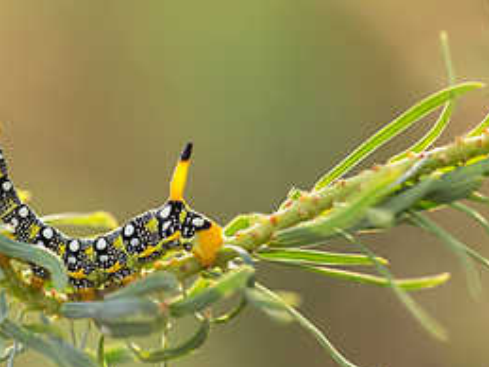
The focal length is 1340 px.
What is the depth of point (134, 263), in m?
0.181
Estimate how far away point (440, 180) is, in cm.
15.3
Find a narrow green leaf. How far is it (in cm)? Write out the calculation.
Pixel: (395, 129)
Edges: (314, 186), (482, 84)
Size in pixels = sqrt((482 - 314)^2 + (186 - 84)^2) = 197 px
Physical size: about 2.4 cm
Depth = focal length * physical size / size in pixels = 1340 * 2.4 / 197 = 16.3 cm
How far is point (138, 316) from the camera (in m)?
0.154
